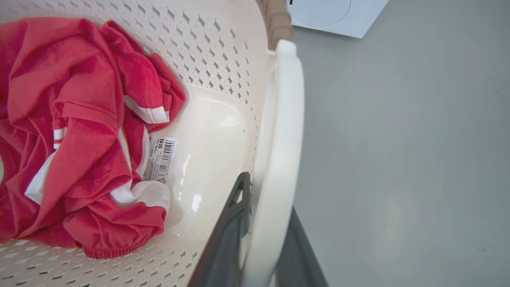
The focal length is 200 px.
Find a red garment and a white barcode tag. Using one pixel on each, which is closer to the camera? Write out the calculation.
Red garment: at (75, 65), depth ≈ 14.6 cm
White barcode tag: at (163, 144), depth ≈ 20.7 cm
Comparison: 14.6 < 20.7
Closer to the camera: red garment
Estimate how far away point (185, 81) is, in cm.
20.3
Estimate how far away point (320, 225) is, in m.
0.20
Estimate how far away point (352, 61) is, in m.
0.22
